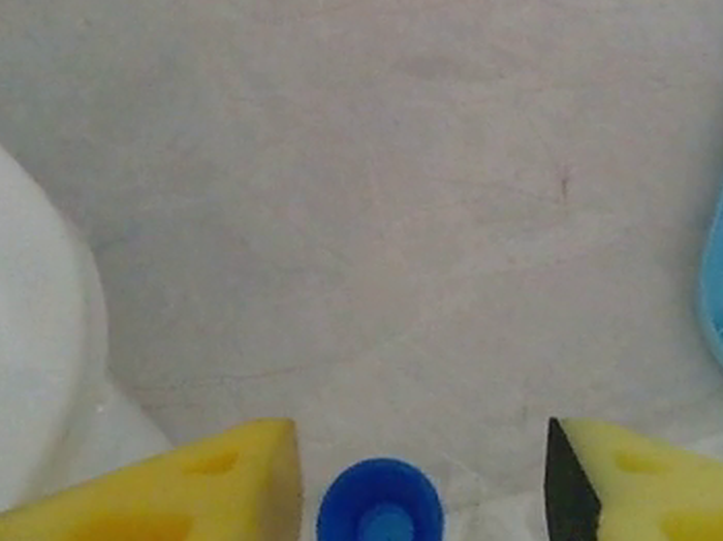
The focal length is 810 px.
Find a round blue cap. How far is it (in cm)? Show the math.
Position in the image: (383, 513)
Endpoints: (317, 527), (443, 527)
Apparent size = 443 - 317 = 126 px
Real size ≈ 1.5 cm
Depth = focal length * real size / apparent size = 810 * 1.5 / 126 = 9.6 cm
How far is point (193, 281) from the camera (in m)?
0.28
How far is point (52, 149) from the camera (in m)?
0.31
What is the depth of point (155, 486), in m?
0.07
